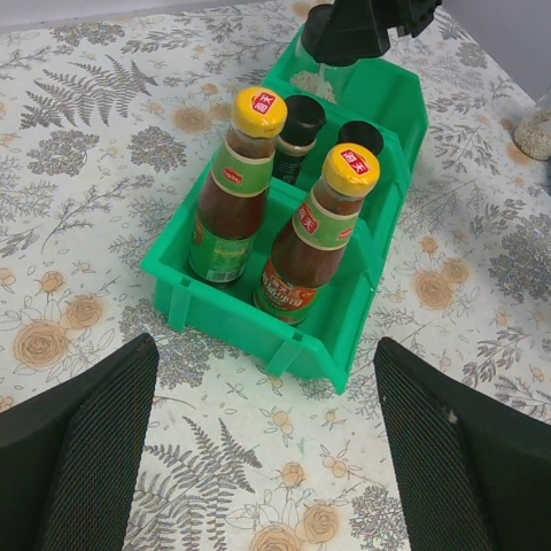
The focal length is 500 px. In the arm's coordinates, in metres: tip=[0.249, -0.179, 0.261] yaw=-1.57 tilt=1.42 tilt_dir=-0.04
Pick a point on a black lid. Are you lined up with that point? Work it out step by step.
Black lid: pixel (317, 30)
Spot straight below the gripper: (191, 481)
Gap right in the picture ≈ 0.072 m
Gap up in the picture ≈ 0.377 m
Picture right, in the arm's axes = (cos(yaw), sin(yaw)) = (cos(-1.57), sin(-1.57)) = (0.001, -1.000)
Picture up, in the arm's axes = (-sin(yaw), cos(yaw)) = (1.000, 0.001)
Move = gap right × picture right + gap up × picture up = 0.072 × (0.001, -1.000) + 0.377 × (1.000, 0.001) = (0.377, -0.072) m
New position = tip + move = (0.249, -0.179) + (0.377, -0.072) = (0.626, -0.251) m
Length of the move = √(0.377² + (-0.072)²) = 0.384 m
Lined up (within 0.02 m)? 0.384 ≥ 0.02, so no
